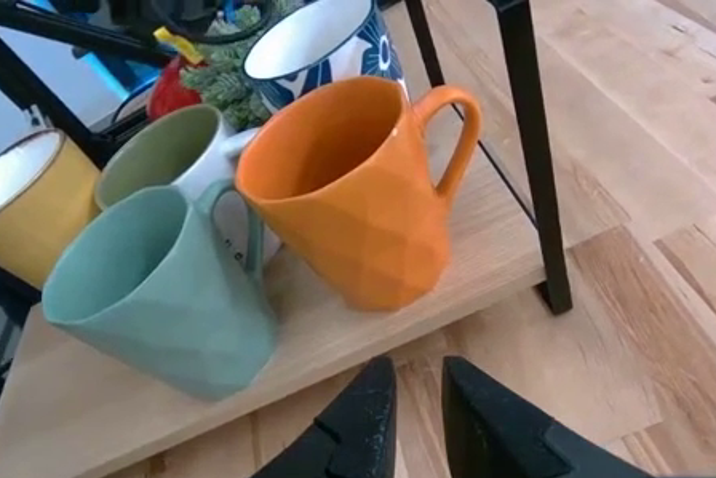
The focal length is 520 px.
Which should a helper touch first if told to work through the objects from right to left in this photo, the teal mug @ (151,294) or the blue-flowered mug @ (315,63)?
[a] the blue-flowered mug [b] the teal mug
Answer: a
If the blue-flowered mug @ (315,63) got shoved toward the teal mug @ (151,294), would it move to the right from the camera's view?
[a] no [b] yes
Answer: a
